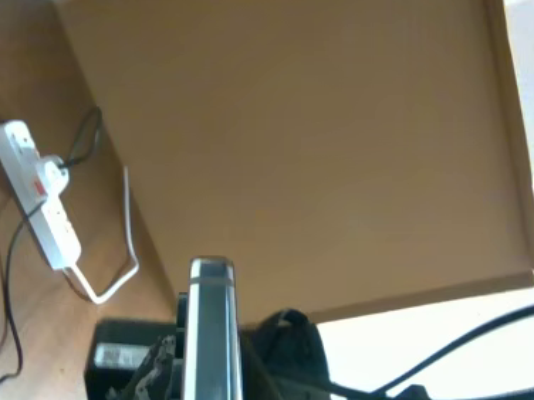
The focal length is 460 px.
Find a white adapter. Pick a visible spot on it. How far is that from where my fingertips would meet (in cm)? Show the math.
Where the fingertips would meet: at (206, 356), depth ≈ 9.5 cm
White adapter: at (37, 176), depth ≈ 57.0 cm
Forward = object depth - fingertip depth = 57.0 - 9.5 = 47.5 cm
Right of the fingertips ≈ -21.4 cm
Down from the fingertips ≈ -5.5 cm
Distance = √(forward² + right² + down²) = √(47.5² + (-21.4)² + (-5.5)²) = 52.4 cm
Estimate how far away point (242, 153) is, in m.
0.963
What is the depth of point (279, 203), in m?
0.988
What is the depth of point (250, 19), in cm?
87.7
